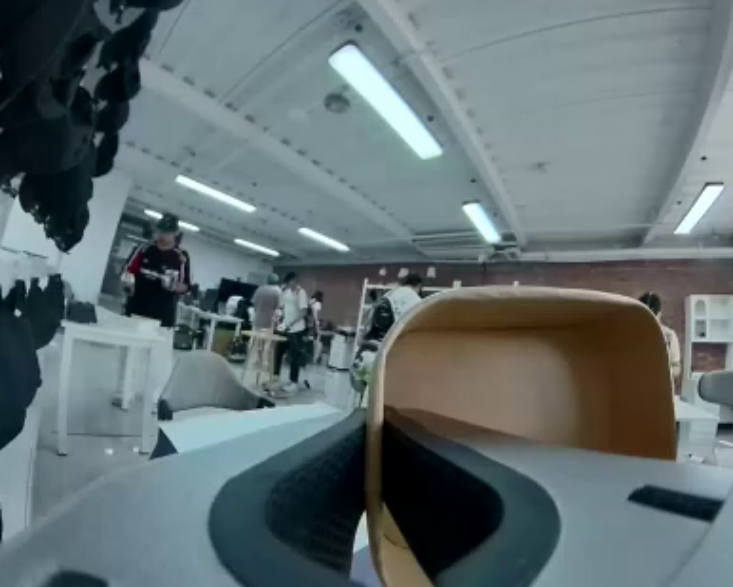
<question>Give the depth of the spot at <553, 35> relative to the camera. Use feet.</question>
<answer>approx. 3.8 feet</answer>
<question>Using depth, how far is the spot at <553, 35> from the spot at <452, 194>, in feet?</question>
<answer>approx. 7.6 feet</answer>
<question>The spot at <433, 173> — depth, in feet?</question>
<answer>approx. 10.1 feet</answer>
